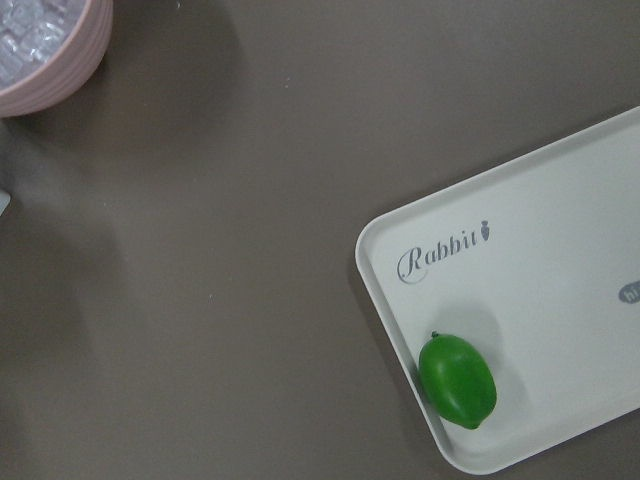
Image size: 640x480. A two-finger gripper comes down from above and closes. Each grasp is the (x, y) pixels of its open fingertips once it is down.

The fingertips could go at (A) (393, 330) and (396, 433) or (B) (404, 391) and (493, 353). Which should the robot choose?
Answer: B

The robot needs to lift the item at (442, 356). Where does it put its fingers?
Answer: [[409, 392], [492, 364]]

